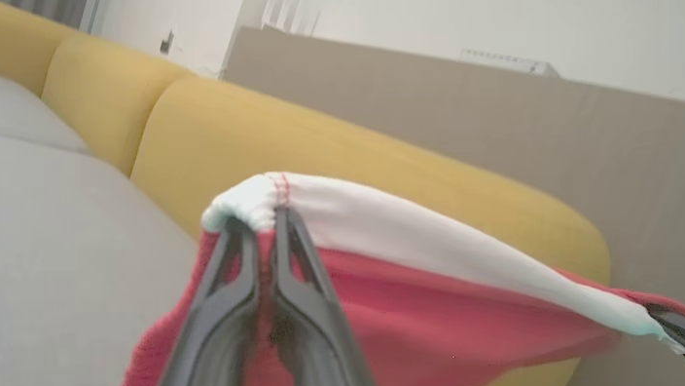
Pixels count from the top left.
(1) I'd like to know which is nearer the camera: the surface at (185, 121) or the surface at (413, 178).
Solution: In the comparison between the surface at (185, 121) and the surface at (413, 178), the closer to the camera is the surface at (413, 178).
(2) Is the surface at (376, 174) less than 20 in from the camera? Reply YES or NO.
Solution: NO
(3) Seen from the camera, which is farther off, the surface at (126, 96) or the surface at (423, 67)?
Solution: Of the surface at (126, 96) and the surface at (423, 67), the camera is farther from the surface at (126, 96).
(4) I want to know how far the surface at (350, 108) is from the surface at (126, 96).
Solution: Between the surface at (350, 108) and the surface at (126, 96), the distance is 29.2 in.
(5) As seen in the photo, which lies farther from the camera: the surface at (350, 108) or the surface at (141, 32)?
Solution: Of the pair the surface at (350, 108) and the surface at (141, 32), the one farther out is the surface at (141, 32).
(6) Measure the surface at (423, 67) to the surface at (413, 178), straight line.
Solution: Between the surface at (423, 67) and the surface at (413, 178), the distance is 18.3 in.
